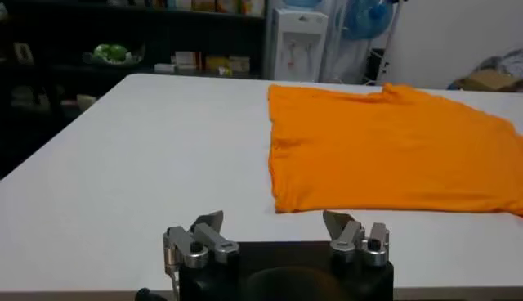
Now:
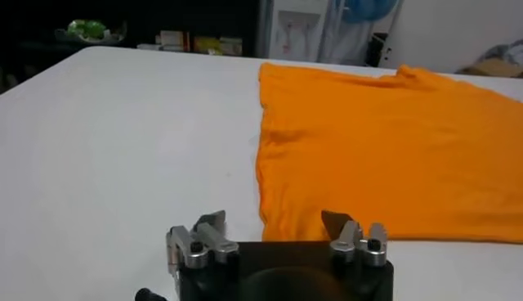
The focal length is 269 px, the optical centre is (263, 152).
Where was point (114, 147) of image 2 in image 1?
[168, 152]
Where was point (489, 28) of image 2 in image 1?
[481, 41]
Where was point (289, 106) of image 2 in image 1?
[292, 120]
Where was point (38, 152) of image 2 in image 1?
[117, 155]
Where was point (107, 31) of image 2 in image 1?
[128, 53]
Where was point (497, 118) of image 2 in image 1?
[460, 126]
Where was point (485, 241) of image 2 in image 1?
[426, 210]
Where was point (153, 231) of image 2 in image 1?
[204, 203]
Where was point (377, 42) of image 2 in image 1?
[375, 57]
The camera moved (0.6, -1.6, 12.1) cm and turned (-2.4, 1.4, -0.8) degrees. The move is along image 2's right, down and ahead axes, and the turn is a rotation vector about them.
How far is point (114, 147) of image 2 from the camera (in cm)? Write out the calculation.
Match in image 1: (168, 152)
Lens distortion: small
With the camera's turn undone = (168, 152) rotated by (2.4, -1.4, 0.8) degrees = (161, 139)
Parallax in x = 161 - 114 = 47 px
Pixels from centre = 161 - 263 = -102 px
Depth = (focal length * move right - pixels from centre * move ahead) / parallax = (269 * 0.6 - (-102) * 12.1) / 47 = (161.4 - (-1234.2)) / 47 = 1395.6 / 47 = 29.7 cm
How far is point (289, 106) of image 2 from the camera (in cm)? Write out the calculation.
Match in image 1: (292, 120)
Lens distortion: small
With the camera's turn undone = (292, 120) rotated by (2.4, -1.4, 0.8) degrees = (286, 109)
Parallax in x = 286 - 289 = -3 px, too small to triangulate
Depth ~ 42.7 cm
